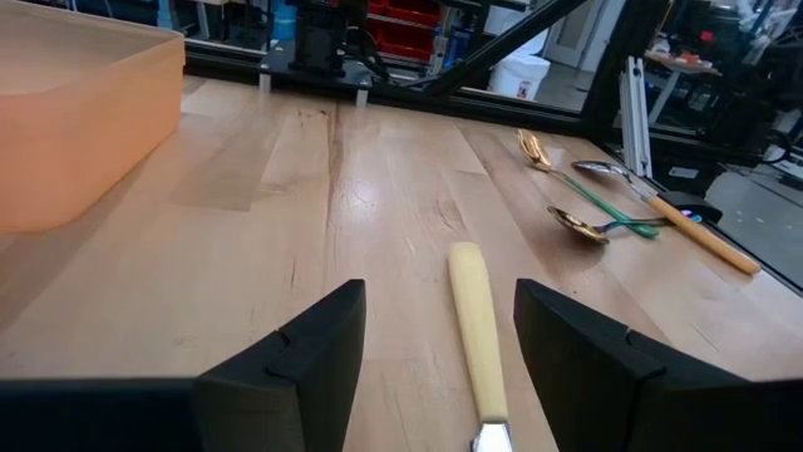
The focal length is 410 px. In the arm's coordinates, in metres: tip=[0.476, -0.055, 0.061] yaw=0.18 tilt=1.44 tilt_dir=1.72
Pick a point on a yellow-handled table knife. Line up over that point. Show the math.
Yellow-handled table knife: pixel (474, 333)
Spot straight below the gripper: (397, 445)
Error right in the image ≈ 0.031 m
Error up in the image ≈ 0.050 m
Image right, in the arm's axes = (cos(yaw), sin(yaw)) = (cos(0.18), sin(0.18)) = (0.984, 0.179)
Image up, in the arm's axes = (-sin(yaw), cos(yaw)) = (-0.179, 0.984)
Move = error right · image right + error up · image up = 0.031 · (0.984, 0.179) + 0.050 · (-0.179, 0.984) = (0.022, 0.055) m
New position = tip + move = (0.476, -0.055) + (0.022, 0.055) = (0.498, 0.000) m
Distance to move = √(0.022² + 0.055²) = 0.059 m
Lined up already (within 0.02 m)? 0.059 ≥ 0.02, so no
